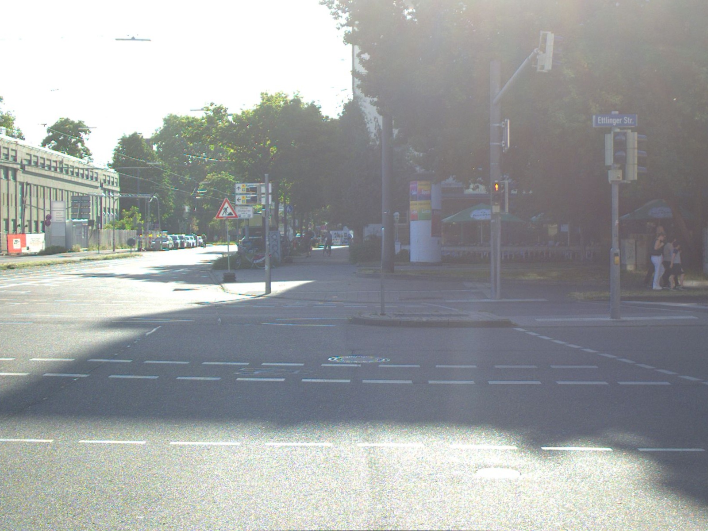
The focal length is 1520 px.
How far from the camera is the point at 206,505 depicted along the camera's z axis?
350 inches

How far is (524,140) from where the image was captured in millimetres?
44851

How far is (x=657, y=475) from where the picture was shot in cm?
1031

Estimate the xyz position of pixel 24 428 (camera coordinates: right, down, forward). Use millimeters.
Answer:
(-2649, 1298, 12202)

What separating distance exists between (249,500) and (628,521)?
2.21m

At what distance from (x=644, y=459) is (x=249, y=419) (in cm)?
364

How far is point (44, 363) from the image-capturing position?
58.3ft

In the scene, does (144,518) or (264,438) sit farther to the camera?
(264,438)

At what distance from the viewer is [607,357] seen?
63.6 feet

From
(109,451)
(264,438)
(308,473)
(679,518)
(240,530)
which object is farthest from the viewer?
(264,438)

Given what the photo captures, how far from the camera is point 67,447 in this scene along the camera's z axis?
1120 cm

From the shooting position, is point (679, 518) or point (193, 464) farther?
point (193, 464)

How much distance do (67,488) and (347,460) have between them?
7.15 ft

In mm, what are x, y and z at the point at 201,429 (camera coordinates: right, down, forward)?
(-1239, 1322, 12331)

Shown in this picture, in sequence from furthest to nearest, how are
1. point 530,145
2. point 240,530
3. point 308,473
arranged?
point 530,145 → point 308,473 → point 240,530

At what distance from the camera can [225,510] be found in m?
8.89

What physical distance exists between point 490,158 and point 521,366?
27.7 metres

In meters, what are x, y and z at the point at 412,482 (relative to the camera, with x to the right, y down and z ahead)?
(0.38, 1.39, 9.78)

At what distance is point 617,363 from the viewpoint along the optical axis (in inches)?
737

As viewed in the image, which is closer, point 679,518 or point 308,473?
point 679,518

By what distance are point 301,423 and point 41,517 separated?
464cm

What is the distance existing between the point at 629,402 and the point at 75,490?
278 inches

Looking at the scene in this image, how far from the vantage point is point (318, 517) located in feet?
28.4
